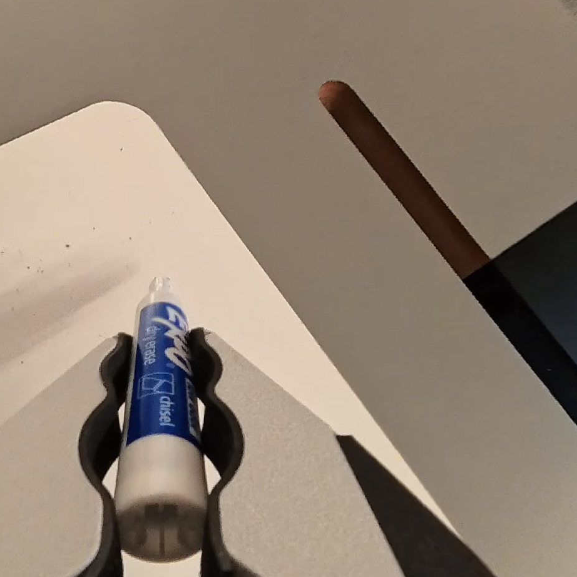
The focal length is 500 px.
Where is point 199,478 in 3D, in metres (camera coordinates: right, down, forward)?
(-0.017, 0.036, 0.088)

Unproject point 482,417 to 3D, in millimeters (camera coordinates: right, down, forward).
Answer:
(79, 58, 235)

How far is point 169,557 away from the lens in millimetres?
85

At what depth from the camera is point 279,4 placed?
0.297 m

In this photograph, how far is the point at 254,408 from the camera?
0.330 feet

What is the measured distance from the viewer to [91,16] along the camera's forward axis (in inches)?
9.96

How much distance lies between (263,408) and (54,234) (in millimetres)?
142

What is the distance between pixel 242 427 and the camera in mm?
94

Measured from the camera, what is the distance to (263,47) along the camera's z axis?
0.281 metres

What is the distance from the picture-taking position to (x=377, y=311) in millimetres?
239

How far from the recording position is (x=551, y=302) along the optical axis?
0.275m

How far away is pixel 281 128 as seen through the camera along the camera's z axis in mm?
264

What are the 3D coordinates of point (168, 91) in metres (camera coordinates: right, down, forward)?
(-0.060, -0.090, 0.250)
